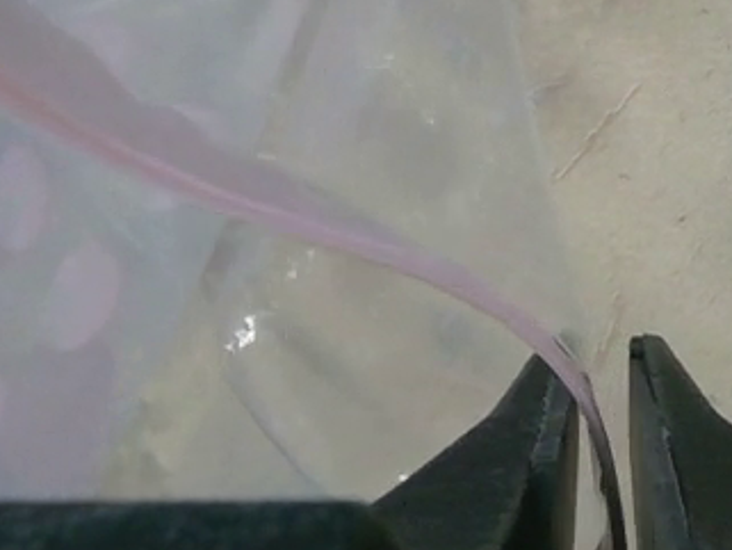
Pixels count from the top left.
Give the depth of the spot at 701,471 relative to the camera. Approximately 8.7 cm.
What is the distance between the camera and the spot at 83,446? 46.9 cm.
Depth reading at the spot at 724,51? Roughly 24.2 cm from the viewpoint.
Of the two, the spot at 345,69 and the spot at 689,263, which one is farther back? The spot at 345,69 is further away.
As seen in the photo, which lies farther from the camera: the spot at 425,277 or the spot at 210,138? The spot at 210,138 is the more distant one.
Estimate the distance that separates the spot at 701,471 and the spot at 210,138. Looks like 31.8 cm.
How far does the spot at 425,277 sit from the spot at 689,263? I get 8.9 cm.
